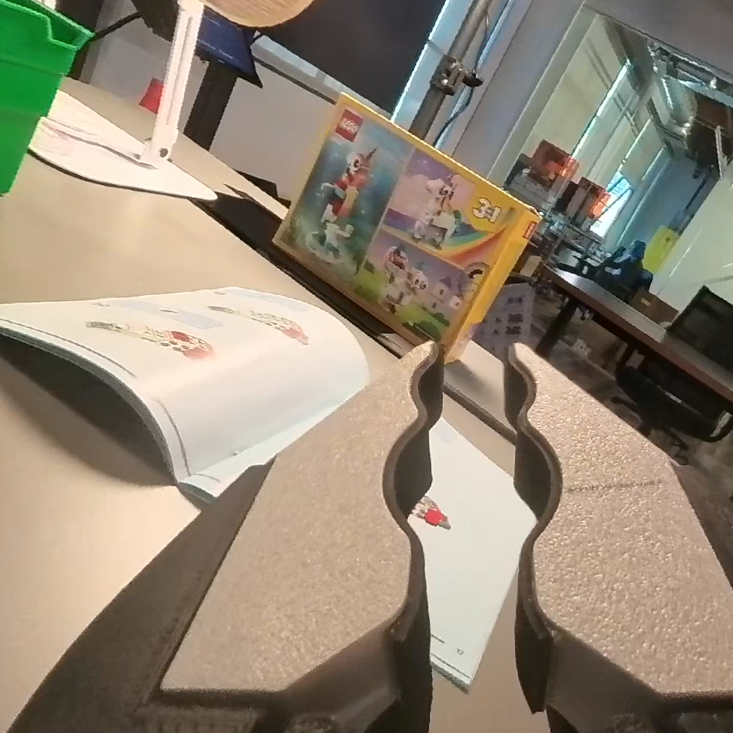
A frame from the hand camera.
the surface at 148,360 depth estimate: 25.8 centimeters.
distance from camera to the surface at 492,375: 54.8 centimeters.
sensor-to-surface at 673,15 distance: 457.2 centimeters.
